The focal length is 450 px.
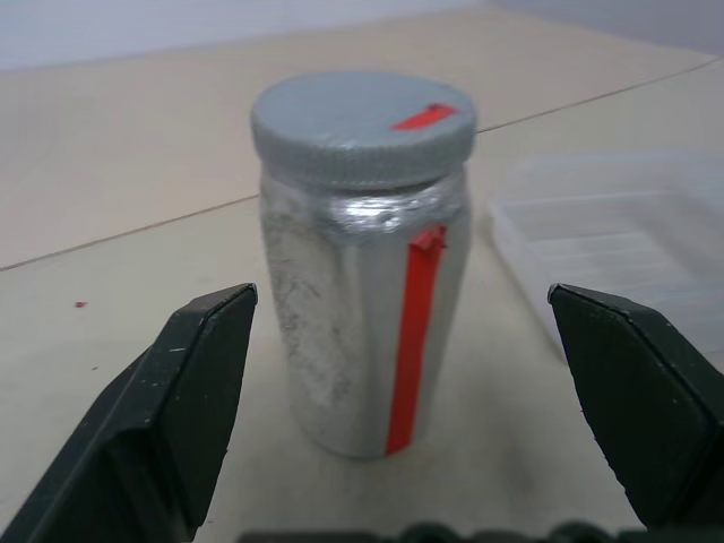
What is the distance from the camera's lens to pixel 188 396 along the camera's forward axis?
0.216 ft

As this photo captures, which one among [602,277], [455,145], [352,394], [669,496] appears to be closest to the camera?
[669,496]

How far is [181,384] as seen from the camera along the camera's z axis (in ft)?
0.210

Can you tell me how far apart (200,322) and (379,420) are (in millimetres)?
77

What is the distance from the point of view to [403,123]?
3.26 inches

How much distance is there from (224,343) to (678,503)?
0.076 m

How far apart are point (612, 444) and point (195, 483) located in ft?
0.233

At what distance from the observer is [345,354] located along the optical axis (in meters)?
0.117

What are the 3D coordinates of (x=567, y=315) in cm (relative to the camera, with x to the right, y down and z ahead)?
(4.4, 0.9, 9.6)

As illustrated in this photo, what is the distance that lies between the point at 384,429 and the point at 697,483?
0.288ft

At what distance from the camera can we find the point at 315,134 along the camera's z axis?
0.289 ft

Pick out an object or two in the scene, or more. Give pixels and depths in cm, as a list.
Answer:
- lid (363, 126): 9.1 cm

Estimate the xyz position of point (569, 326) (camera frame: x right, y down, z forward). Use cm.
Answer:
(4.4, 1.1, 9.5)

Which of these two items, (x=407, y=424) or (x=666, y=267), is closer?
(x=407, y=424)

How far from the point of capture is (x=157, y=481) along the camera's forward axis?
0.063 metres

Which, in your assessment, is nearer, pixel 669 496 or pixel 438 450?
pixel 669 496

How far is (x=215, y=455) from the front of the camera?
0.250 feet

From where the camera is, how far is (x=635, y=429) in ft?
0.238
